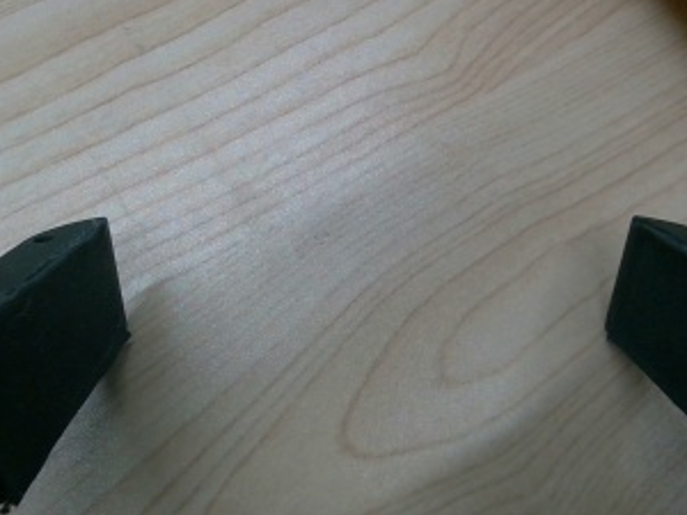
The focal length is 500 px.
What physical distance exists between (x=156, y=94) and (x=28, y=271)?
6.6 cm

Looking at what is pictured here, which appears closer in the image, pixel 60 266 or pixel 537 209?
pixel 60 266

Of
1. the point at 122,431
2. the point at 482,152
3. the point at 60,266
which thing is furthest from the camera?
the point at 482,152

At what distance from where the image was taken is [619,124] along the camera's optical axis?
11.9 centimetres

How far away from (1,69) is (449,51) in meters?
0.110

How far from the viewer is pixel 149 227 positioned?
105 millimetres

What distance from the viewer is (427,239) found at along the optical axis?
0.348ft

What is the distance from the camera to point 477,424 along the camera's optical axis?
9.3 cm

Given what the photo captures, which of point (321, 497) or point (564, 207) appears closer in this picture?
point (321, 497)

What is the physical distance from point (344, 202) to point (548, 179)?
0.153ft

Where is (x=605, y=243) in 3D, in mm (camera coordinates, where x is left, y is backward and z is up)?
(-56, -107, 3)

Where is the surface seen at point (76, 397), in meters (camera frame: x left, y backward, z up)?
(0.039, -0.072, -0.021)

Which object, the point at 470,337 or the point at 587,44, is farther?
the point at 587,44

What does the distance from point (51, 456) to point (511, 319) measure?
9.0cm

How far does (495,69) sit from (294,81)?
0.050m

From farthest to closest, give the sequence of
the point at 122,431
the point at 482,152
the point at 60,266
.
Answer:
the point at 482,152 > the point at 122,431 > the point at 60,266

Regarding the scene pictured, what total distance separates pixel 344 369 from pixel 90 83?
0.297ft

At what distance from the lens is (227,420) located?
0.092 metres

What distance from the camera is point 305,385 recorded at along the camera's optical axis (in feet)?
0.309

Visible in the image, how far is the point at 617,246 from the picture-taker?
0.351 ft

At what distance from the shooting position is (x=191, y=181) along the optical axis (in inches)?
4.30

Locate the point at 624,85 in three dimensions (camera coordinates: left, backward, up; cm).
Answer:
(-6.9, -12.3, 4.3)

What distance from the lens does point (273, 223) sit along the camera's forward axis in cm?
10.6
